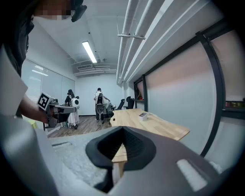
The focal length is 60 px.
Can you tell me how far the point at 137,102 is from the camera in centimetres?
277.8

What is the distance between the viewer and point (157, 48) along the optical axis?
27.03 inches

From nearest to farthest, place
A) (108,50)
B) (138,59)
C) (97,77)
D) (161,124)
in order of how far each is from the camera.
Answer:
(161,124), (138,59), (108,50), (97,77)

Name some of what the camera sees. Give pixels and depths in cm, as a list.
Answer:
- small white box [143, 116]: 81.3 cm

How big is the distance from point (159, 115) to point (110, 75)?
353.1cm

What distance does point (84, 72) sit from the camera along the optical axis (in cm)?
297.7

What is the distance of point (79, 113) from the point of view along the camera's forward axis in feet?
10.74

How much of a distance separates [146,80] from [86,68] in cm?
335.1

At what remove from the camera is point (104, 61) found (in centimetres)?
309.8

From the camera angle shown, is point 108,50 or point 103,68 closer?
point 108,50

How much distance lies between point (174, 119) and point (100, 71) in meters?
3.99

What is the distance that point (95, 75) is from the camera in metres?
3.52

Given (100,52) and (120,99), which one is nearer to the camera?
(100,52)

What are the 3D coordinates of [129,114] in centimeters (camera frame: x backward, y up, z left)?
(-117.6, -34.5, -14.3)

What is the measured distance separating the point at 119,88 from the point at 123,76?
1378mm

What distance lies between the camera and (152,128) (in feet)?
1.76

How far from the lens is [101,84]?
3570 millimetres

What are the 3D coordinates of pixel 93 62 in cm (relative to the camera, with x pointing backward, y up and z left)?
(-236.6, 171.3, 143.4)
